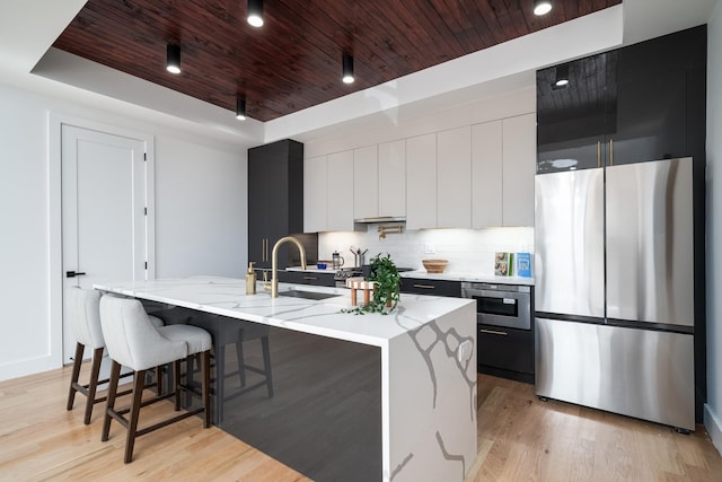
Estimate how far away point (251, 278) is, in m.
2.340
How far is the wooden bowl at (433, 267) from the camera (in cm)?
399.4
